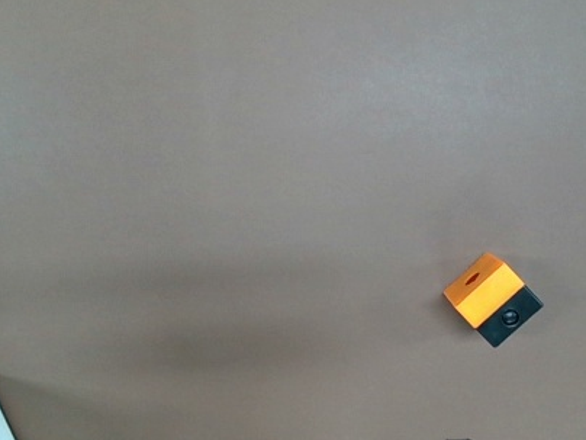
i need the depth for the spot at x=515, y=89
Report lengths in centimetres. Leave out the unit. Answer: 62.9
How far does the camera sit from the spot at x=385, y=83? Report lengths in centimetres. Leave out the unit. Answer: 64.0
I'd like the distance from the camera to the spot at x=343, y=344. Report lengths in centimetres. Leave out the unit. Answer: 67.7
how far apart the spot at x=554, y=34 and the spot at x=495, y=401
Report lengths in centimetres. Leave out the unit. Answer: 43.5
